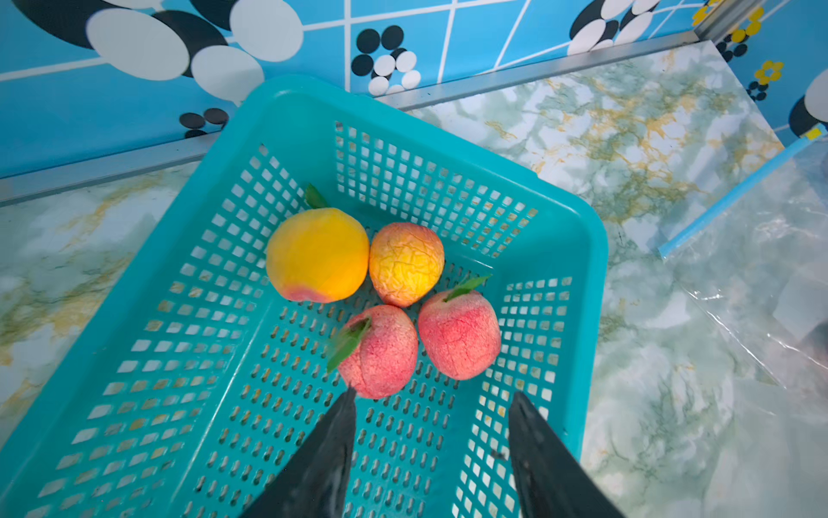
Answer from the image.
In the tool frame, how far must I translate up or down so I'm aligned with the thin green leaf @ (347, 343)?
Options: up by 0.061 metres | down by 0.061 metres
down by 0.061 metres
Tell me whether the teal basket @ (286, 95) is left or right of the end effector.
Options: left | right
left
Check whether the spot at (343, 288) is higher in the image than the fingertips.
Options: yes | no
yes
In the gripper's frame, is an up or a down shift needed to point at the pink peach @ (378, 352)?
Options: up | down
down
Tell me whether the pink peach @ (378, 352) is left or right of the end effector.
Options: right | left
left
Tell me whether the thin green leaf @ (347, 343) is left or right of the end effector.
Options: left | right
left
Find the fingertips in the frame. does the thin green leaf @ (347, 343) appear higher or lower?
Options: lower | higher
higher
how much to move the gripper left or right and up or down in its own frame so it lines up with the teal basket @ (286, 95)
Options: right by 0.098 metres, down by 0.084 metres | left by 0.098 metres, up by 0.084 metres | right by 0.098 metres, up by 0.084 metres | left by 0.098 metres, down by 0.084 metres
left by 0.098 metres, up by 0.084 metres
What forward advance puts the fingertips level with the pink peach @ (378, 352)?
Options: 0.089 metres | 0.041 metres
0.089 metres
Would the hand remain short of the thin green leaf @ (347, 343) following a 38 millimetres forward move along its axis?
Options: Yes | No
Yes
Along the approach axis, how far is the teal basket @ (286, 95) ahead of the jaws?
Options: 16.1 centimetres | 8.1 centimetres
16.1 centimetres
